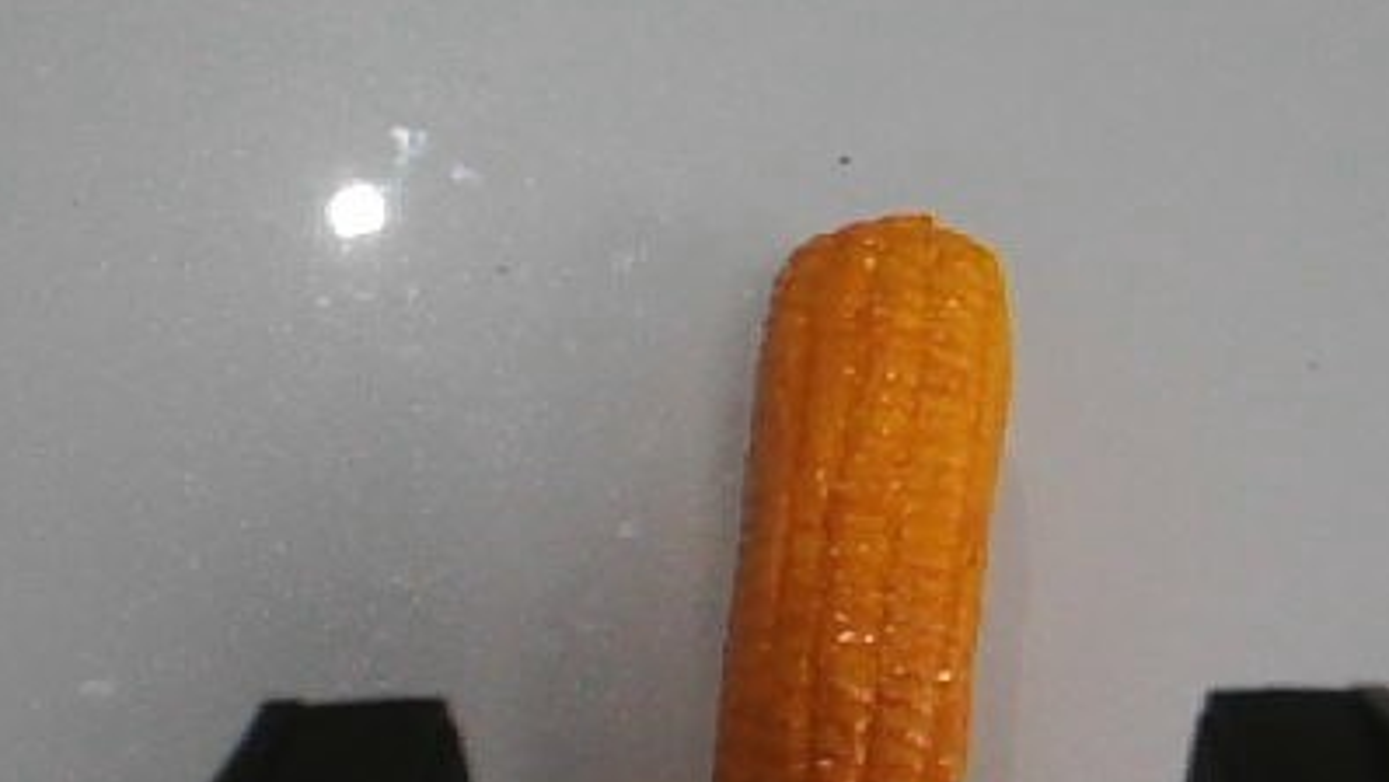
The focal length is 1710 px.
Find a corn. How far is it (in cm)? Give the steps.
Pixel: (867, 616)
Opposite edges: (731, 618), (977, 647)
Apparent size = sqrt((977 - 731)^2 + (647 - 618)^2) = 248 px
Actual size: about 3.9 cm
Depth = focal length * actual size / apparent size = 1710 * 3.9 / 248 = 26.9 cm
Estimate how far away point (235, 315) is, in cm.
31.9
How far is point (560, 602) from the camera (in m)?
0.299
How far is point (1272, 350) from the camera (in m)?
0.336
